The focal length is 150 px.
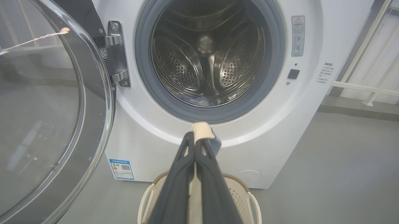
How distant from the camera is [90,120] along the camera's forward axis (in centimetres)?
22.6

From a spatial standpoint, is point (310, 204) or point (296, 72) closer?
point (296, 72)

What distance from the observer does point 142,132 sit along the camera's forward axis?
0.41m

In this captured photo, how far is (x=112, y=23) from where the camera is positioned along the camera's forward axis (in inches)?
11.57

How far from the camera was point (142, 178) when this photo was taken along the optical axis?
0.53 m

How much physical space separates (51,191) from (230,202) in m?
0.26

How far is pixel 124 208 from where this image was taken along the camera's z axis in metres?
0.49

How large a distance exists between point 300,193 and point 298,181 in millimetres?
56

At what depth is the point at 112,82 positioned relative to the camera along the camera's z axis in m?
0.32

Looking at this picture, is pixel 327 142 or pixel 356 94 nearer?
pixel 327 142

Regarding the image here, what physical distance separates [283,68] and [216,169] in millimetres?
359

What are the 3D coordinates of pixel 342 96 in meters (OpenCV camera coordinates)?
(1.347, -0.101, 1.379)

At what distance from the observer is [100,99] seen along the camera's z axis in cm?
21.1

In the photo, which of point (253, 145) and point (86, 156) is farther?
point (253, 145)

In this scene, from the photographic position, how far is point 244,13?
35.5cm

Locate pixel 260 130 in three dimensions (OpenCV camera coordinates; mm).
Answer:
(172, 64, 425)

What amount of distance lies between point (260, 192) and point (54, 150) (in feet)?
2.05

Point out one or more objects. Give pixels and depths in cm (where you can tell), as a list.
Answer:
- clothes (202, 129)
- basket (246, 199): 42.9 cm
- glass bowl (46, 108)
